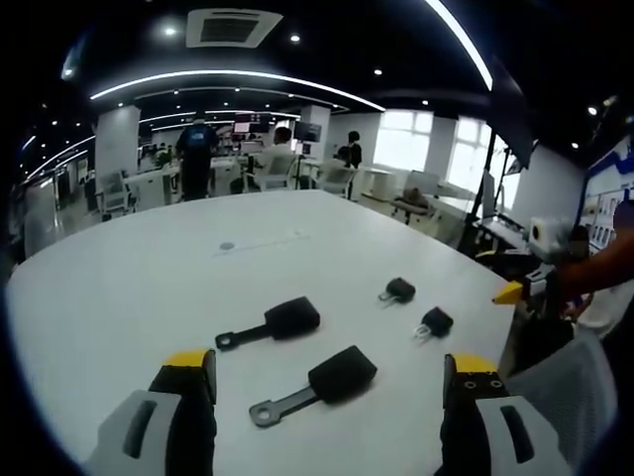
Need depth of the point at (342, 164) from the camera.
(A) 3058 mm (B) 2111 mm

(A) 3058 mm

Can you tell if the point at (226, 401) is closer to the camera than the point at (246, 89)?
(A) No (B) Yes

(B) Yes

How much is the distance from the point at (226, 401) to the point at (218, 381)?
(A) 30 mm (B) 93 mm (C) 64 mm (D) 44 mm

(A) 30 mm

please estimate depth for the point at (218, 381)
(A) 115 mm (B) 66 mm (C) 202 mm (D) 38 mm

(C) 202 mm

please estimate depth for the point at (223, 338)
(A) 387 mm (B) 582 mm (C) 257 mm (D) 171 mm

(C) 257 mm

